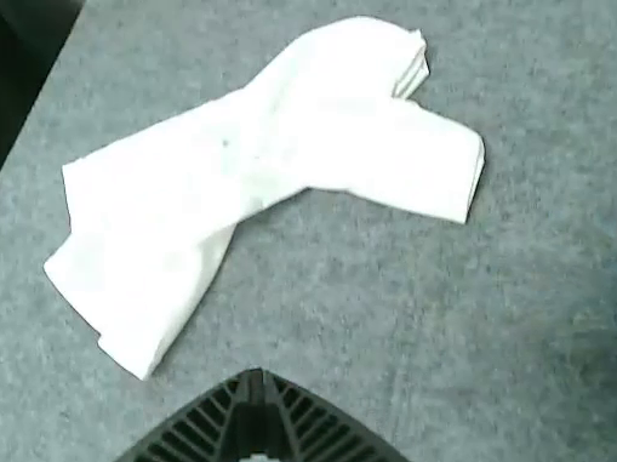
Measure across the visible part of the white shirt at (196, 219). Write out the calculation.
True size: about 28.2 cm
Opposite edges: (57, 288), (422, 109)
Apparent size = sqrt((422 - 57)^2 + (288 - 109)^2) = 407 px
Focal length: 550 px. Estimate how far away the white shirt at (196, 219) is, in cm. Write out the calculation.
Depth = focal length * true size / apparent size = 550 * 28.2 / 407 = 38.1 cm
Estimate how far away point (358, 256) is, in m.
0.366
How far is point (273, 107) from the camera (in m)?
0.405
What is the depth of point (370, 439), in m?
0.104
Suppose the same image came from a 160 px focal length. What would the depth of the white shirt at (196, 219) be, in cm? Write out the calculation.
Depth = focal length * true size / apparent size = 160 * 28.2 / 407 = 11.1 cm
